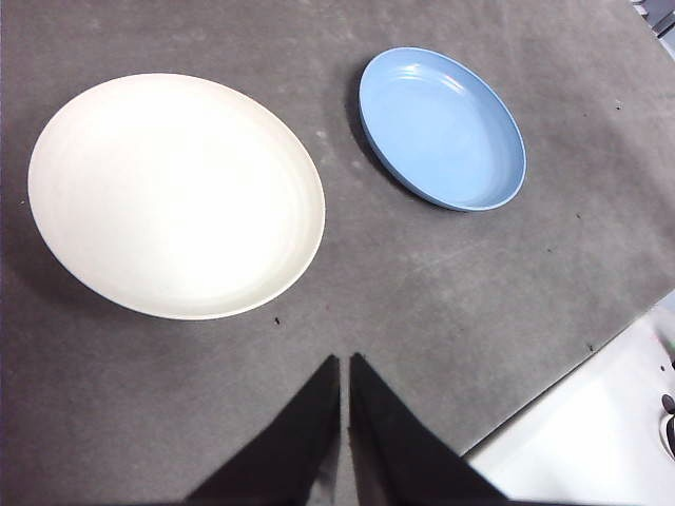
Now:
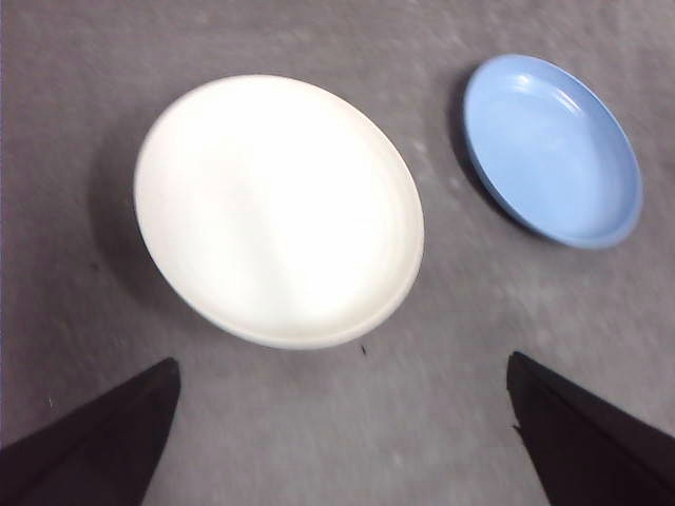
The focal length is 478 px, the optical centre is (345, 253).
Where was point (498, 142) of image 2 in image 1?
[394, 125]
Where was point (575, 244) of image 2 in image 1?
[472, 211]
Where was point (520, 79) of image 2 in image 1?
[410, 69]
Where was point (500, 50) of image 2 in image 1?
[392, 43]
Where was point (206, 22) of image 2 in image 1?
[98, 28]
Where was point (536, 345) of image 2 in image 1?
[442, 303]
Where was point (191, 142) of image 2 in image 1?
[87, 138]
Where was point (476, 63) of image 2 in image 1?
[370, 56]
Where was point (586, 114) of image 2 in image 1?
[474, 96]
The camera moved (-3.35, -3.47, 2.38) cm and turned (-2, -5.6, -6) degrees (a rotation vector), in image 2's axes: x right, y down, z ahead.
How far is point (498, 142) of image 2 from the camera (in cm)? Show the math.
Match in image 1: (394, 125)
Lens distortion: small
With the camera's turn undone = (394, 125) rotated by (2, 5.6, 6) degrees = (457, 113)
Shift in x = 457 - 498 = -41 px
Pixels from centre = 457 - 345 = 112 px
Depth = (focal length * move right - pixels from centre * move ahead) / shift = (478 * (-3.35) - 112 * 2.38) / (-41) = (-1601.3 - 266.56) / (-41) = -1867.86 / (-41) = 45.6 cm
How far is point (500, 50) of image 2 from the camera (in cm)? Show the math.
Match in image 1: (392, 43)
Lens distortion: small
With the camera's turn undone = (392, 43) rotated by (2, 5.6, 6) degrees = (464, 28)
Shift in x = 464 - 500 = -36 px
Pixels from centre = 464 - 345 = 119 px
Depth = (focal length * move right - pixels from centre * move ahead) / shift = (478 * (-3.35) - 119 * 2.38) / (-36) = (-1601.3 - 283.22) / (-36) = -1884.52 / (-36) = 52.3 cm
